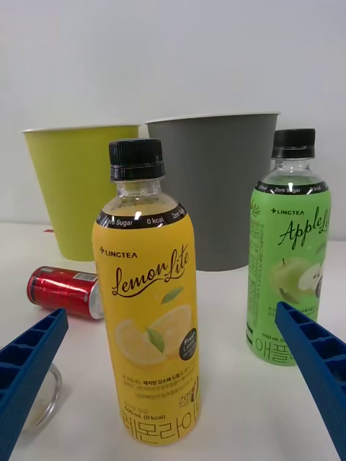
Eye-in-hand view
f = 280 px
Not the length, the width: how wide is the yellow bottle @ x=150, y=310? 2.2in
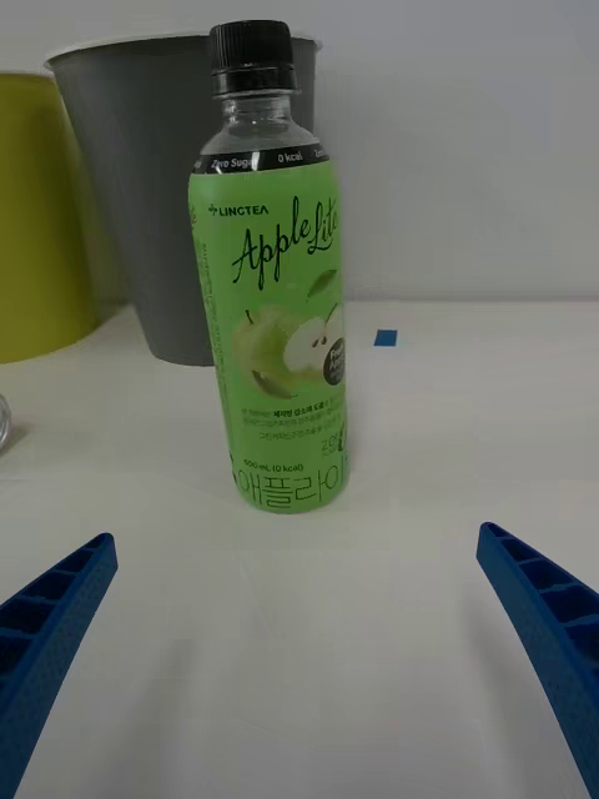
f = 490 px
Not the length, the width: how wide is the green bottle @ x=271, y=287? 2.4in
